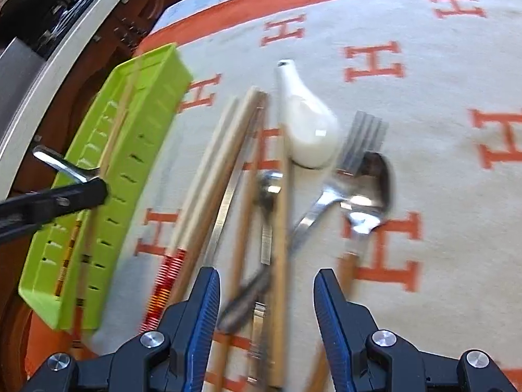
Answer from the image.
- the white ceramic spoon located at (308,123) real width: 4 cm
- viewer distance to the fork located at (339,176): 20 cm
